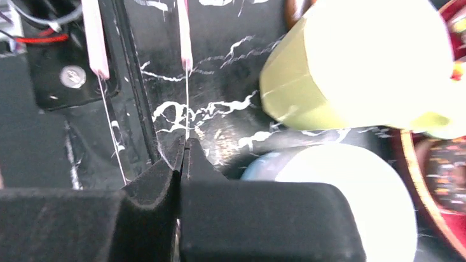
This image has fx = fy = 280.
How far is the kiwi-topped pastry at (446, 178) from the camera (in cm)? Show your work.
Physical size ≈ 5.7 cm
Endpoints: (446, 140), (446, 208)
Size in the image = 208 - 140 = 68 px
Depth = focal length * physical size / size in the image = 280 * 5.7 / 68 = 23.5 cm
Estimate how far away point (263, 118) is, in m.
0.252
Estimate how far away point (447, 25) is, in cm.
28.2
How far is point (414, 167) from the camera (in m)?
0.231
